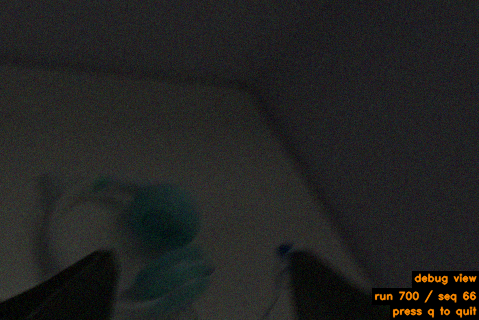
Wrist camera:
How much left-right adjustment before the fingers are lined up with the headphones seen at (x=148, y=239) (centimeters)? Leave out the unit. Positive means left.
8.1

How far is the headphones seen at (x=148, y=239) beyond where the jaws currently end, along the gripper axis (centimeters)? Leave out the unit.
24.7

